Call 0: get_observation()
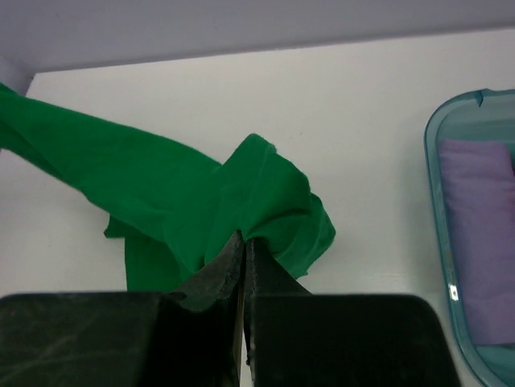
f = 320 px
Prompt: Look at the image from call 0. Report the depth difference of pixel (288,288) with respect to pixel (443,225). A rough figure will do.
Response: -31 cm

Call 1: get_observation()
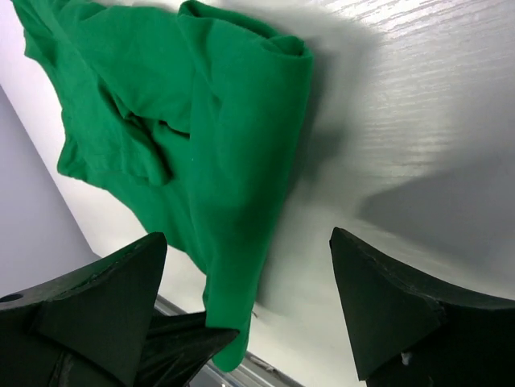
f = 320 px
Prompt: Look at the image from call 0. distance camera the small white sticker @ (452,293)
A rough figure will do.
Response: 36 cm

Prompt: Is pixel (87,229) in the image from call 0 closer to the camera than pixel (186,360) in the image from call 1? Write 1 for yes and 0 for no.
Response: 0

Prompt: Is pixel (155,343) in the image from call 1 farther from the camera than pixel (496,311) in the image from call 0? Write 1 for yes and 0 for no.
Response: 0

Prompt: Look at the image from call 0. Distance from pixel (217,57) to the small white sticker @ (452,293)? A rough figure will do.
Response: 59 cm

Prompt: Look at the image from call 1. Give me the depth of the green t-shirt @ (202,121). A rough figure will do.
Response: 16 cm

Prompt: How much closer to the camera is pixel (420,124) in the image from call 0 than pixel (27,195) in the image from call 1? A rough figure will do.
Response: 15 cm

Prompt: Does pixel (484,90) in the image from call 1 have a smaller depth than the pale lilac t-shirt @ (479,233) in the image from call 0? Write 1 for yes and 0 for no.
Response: 1

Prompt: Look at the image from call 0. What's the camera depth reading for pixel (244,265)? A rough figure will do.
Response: 10 cm

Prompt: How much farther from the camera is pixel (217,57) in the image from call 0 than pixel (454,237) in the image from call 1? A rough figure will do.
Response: 53 cm

